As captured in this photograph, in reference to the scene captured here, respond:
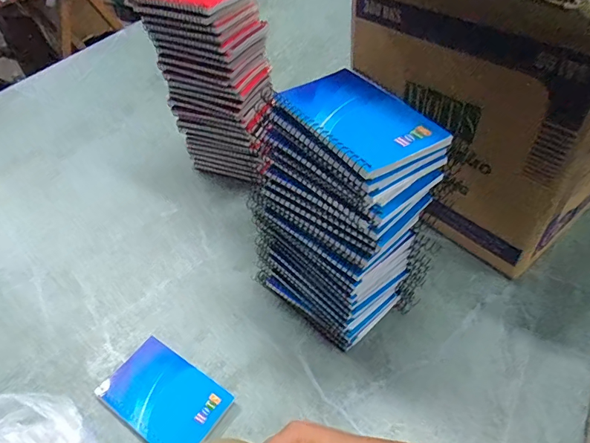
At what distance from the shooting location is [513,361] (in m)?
0.468

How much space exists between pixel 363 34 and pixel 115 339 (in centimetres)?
47.6

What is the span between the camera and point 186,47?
0.556 meters

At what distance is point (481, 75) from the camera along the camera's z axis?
426 mm

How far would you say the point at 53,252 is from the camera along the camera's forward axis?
0.617m

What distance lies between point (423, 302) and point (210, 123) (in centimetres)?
39.3

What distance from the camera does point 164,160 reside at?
0.749 metres

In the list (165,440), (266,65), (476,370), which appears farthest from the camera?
(266,65)

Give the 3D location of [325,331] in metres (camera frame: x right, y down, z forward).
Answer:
(0.035, 0.127, 0.496)

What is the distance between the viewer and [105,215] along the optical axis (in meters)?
0.673

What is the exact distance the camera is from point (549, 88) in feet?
1.284

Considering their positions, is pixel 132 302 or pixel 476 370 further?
pixel 132 302

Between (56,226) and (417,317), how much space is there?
548mm

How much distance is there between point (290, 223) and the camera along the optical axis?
0.425 m

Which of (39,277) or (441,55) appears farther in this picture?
(39,277)

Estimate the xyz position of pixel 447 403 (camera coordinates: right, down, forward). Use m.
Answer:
(0.159, 0.189, 0.443)

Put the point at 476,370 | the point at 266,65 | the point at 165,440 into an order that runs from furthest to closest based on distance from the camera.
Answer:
the point at 266,65 > the point at 476,370 > the point at 165,440

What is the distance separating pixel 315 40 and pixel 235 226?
2.213 ft

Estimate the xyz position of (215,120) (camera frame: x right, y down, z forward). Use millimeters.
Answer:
(-117, -150, 629)

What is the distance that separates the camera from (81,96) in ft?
2.999

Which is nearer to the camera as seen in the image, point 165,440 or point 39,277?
point 165,440

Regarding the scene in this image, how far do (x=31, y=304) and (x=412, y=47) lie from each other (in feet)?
1.857

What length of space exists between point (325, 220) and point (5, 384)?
16.31 inches
